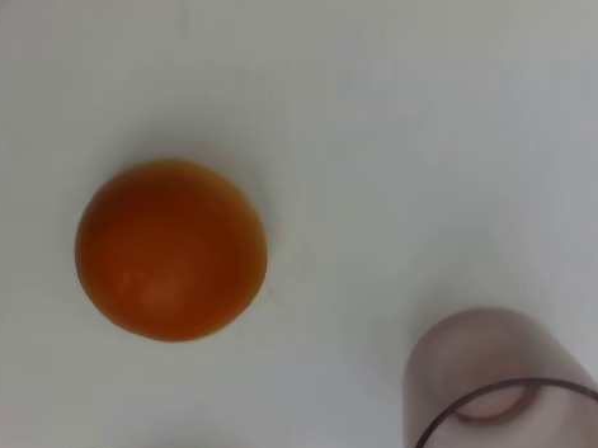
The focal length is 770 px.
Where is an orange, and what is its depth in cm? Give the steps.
Pixel: (172, 251)
Edge pixels: (97, 306), (244, 195)
Size in the image = sqrt((244 - 97)^2 + (306 - 195)^2) = 184 px
Real size ≈ 6.6 cm
Distance from the camera = focal length * real size / size in the image = 770 * 6.6 / 184 = 27.6 cm
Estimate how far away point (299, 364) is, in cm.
31.3
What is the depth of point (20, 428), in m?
0.33
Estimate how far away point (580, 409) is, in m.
0.30
